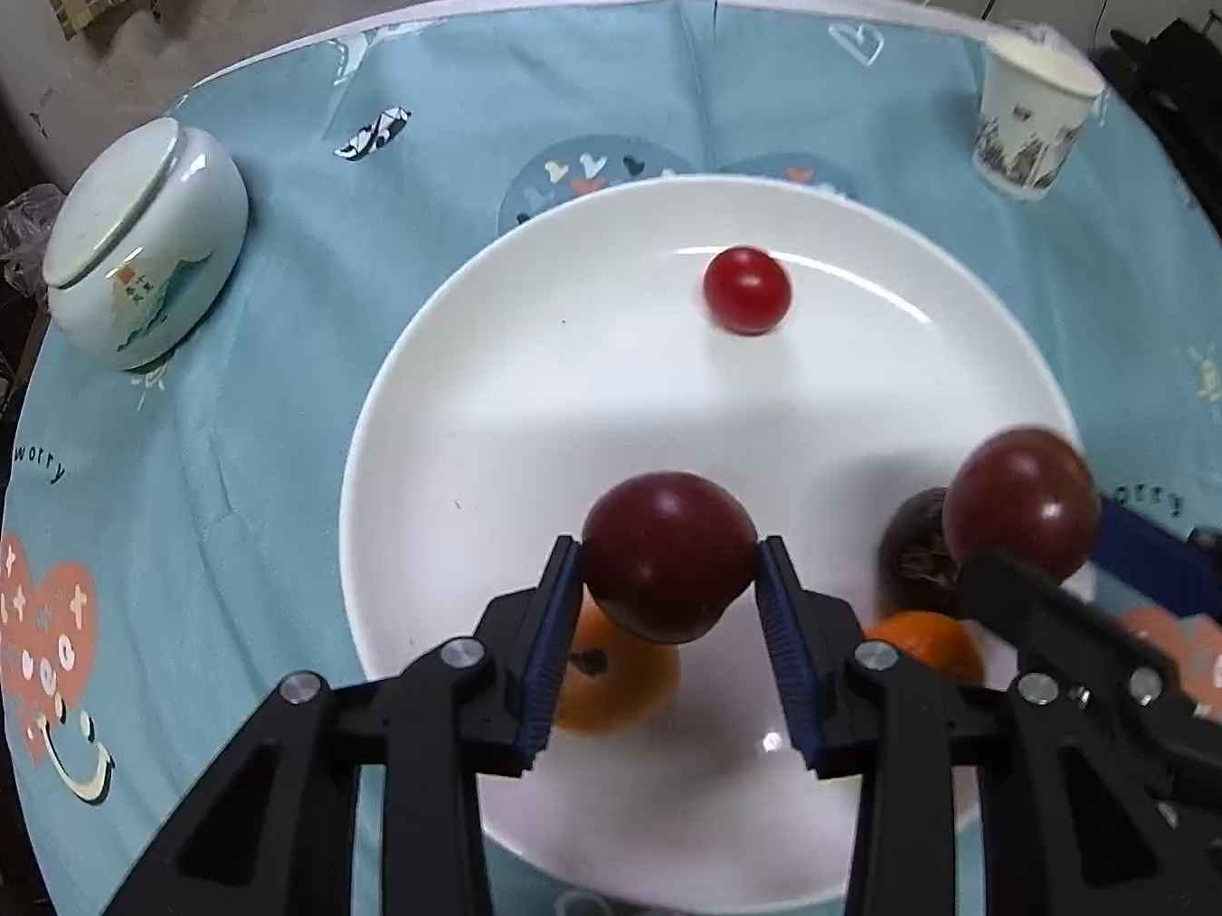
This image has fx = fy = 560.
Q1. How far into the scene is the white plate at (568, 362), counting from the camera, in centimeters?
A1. Roughly 20.2 centimeters from the viewpoint.

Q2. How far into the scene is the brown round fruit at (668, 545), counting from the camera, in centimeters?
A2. Roughly 10.9 centimeters from the viewpoint.

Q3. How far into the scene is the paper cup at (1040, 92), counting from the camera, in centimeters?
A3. Roughly 19.9 centimeters from the viewpoint.

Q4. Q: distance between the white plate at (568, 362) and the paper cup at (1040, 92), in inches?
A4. Best guess: 10.5 inches.

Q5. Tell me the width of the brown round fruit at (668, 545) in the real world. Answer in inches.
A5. About 1.4 inches across.

